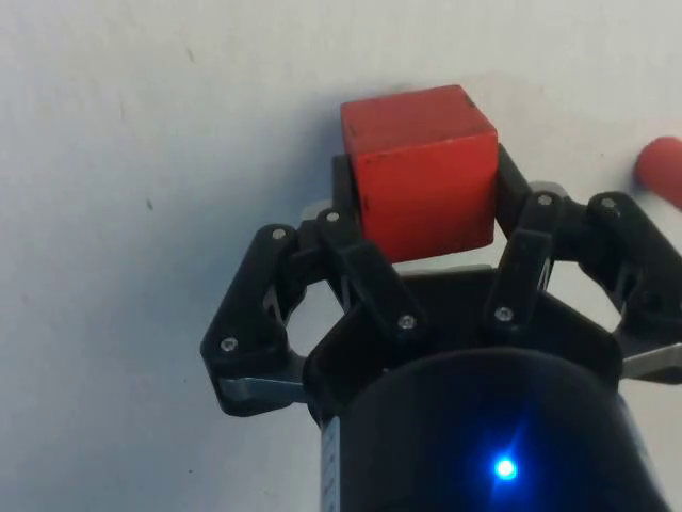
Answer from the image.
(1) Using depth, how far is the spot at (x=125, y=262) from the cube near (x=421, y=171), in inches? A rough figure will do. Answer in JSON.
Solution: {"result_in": 6}
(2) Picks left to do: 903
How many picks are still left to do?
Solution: There are 903 picks left to do.
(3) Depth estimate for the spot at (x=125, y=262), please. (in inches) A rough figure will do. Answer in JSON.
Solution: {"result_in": 12}
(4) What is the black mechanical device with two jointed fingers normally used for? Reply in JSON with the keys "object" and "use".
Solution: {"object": "robotic gripper", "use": "grasping, holding and moving objects"}
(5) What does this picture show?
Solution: A black robotic gripper holds a red block above a pale surface, with part of another red object at the right edge.
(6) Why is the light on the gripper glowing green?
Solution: The light on the gripper is blue, not green.
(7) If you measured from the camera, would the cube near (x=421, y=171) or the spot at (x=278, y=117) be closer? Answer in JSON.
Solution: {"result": "cube near (x=421, y=171)"}
